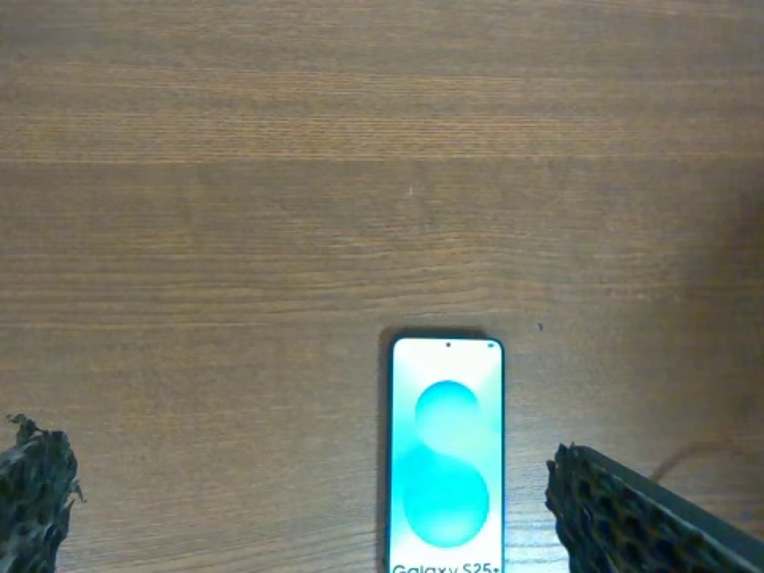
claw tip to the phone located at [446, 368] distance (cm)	25.0
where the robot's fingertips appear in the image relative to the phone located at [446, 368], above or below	below
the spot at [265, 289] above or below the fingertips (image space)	above
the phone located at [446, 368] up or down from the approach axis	down
